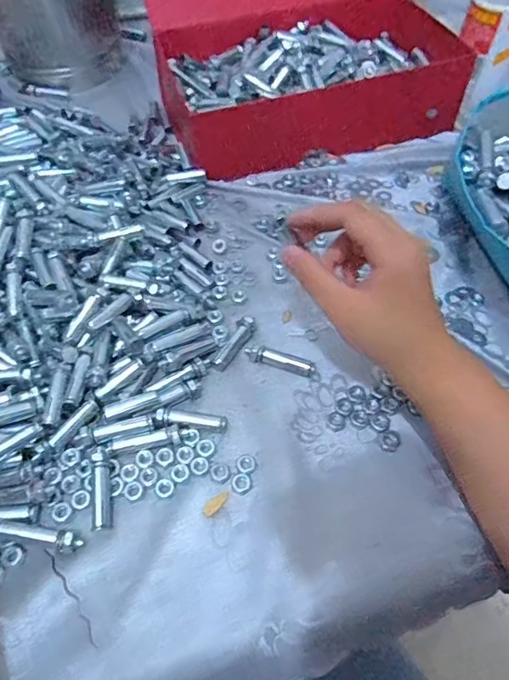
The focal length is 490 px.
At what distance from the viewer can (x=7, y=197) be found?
445 mm

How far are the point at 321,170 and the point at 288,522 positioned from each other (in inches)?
14.39

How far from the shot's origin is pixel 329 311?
312 millimetres

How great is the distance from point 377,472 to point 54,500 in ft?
0.726

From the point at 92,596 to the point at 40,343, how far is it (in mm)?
200

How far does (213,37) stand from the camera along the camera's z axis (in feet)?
1.951

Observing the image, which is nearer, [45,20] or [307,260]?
[307,260]

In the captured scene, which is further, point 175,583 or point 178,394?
point 178,394

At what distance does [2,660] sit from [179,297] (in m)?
0.286

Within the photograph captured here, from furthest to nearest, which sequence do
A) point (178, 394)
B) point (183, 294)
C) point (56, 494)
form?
point (183, 294)
point (178, 394)
point (56, 494)

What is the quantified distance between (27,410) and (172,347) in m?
0.115

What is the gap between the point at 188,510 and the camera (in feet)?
1.035

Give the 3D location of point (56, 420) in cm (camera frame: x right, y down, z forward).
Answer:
(-13.9, 5.6, 33.2)

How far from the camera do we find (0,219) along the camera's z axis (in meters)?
0.434

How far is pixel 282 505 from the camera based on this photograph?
0.320 meters

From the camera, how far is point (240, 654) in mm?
278

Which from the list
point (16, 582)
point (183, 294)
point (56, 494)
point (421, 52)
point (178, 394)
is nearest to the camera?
point (16, 582)

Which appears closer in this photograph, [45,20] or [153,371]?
[153,371]

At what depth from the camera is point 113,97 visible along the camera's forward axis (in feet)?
2.053

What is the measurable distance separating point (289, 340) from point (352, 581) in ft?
0.602

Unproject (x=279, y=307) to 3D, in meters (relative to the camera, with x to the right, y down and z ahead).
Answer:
(0.021, -0.027, 0.422)

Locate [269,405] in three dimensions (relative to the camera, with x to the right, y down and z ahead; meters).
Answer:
(0.011, 0.049, 0.361)

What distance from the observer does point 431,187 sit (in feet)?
1.695
